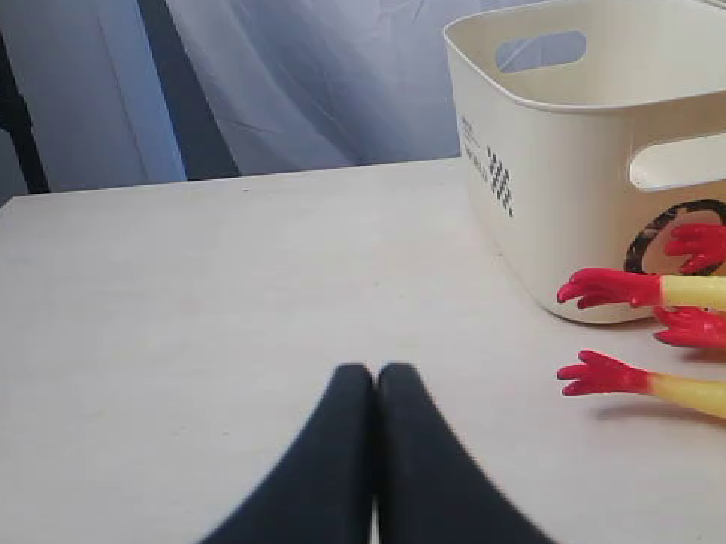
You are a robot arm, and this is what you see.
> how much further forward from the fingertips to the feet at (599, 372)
0.220 m
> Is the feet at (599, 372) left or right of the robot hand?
Right
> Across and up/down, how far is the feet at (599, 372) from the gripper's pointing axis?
Right by 0.113 m; down by 0.130 m
